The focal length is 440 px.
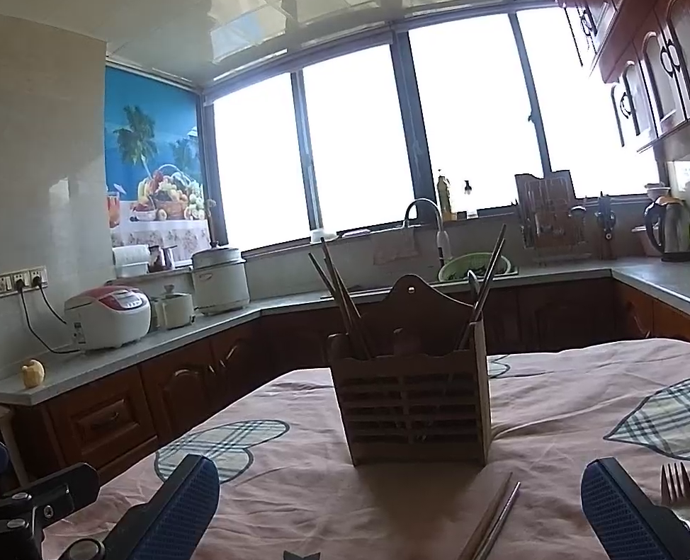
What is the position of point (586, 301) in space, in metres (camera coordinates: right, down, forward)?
(0.868, 0.063, 1.402)

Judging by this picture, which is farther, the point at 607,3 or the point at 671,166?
the point at 671,166

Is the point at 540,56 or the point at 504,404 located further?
the point at 540,56

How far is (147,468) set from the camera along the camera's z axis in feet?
1.577

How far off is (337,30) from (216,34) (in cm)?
71.7

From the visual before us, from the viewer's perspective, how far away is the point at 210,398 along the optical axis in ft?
4.927

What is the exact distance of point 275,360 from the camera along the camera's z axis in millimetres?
1878

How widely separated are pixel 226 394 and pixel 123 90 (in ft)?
5.706

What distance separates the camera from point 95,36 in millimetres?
1649

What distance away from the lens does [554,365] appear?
0.616 m

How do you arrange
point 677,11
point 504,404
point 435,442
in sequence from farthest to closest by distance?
point 677,11, point 504,404, point 435,442

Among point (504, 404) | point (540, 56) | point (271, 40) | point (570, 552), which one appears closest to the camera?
point (570, 552)

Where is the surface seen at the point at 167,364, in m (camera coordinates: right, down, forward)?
(-0.591, 0.261, 1.337)

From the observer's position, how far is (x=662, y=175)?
1832mm

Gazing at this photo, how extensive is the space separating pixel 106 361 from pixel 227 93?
2.097 metres

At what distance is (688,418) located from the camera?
13.21 inches

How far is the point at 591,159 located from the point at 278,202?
1820mm

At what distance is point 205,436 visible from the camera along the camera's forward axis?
0.576 meters

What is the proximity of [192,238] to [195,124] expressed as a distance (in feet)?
2.555

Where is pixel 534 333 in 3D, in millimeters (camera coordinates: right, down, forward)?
(694, 187, 1489)

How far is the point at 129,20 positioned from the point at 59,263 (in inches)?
46.35

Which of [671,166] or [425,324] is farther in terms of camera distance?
[671,166]

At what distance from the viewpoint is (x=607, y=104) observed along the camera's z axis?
1.826m
